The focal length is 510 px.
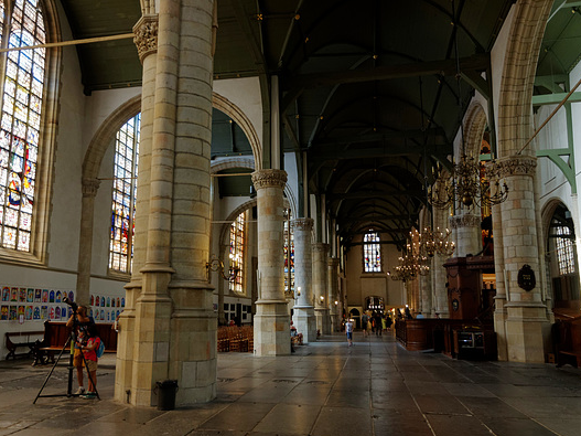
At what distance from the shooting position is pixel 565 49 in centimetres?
2051

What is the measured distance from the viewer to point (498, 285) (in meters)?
14.9

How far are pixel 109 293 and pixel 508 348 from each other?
1443 centimetres

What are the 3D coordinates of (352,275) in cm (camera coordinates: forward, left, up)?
(6055, -722, -674)

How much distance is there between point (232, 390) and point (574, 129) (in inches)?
831

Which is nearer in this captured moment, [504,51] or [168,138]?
[168,138]

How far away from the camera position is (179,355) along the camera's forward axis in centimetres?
711

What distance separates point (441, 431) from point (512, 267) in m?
9.43

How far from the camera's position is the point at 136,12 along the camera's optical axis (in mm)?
17305

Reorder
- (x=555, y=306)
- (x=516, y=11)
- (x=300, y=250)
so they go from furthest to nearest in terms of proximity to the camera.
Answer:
(x=555, y=306) → (x=300, y=250) → (x=516, y=11)

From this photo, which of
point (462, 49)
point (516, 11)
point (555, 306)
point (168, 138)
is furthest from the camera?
point (555, 306)

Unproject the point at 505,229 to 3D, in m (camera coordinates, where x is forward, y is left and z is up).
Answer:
(14.21, -5.84, -0.30)

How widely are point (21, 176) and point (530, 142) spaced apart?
15.3m

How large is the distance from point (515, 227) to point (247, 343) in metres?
9.67

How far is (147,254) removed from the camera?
741 cm

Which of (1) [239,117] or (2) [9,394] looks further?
(1) [239,117]

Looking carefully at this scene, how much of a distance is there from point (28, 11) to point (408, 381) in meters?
16.0

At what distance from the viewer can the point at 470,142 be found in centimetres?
1975

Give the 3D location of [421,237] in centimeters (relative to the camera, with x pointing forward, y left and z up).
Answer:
(2011, -508, -77)

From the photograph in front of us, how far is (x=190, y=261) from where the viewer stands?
751 centimetres

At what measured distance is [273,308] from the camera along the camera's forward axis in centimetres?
1574

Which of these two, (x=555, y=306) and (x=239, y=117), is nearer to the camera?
(x=239, y=117)

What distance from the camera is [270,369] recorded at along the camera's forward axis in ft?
38.2
